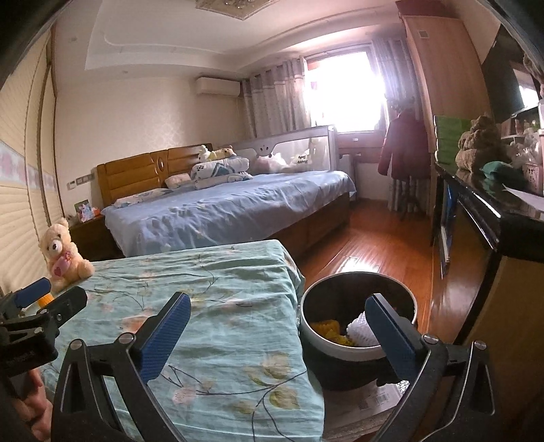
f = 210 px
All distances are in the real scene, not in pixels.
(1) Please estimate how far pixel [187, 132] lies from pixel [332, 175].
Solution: Somewhere around 7.2 ft.
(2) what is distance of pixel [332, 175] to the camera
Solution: Roughly 5.4 ft from the viewpoint.
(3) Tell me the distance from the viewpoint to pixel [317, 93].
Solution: Depth: 7.9 ft.
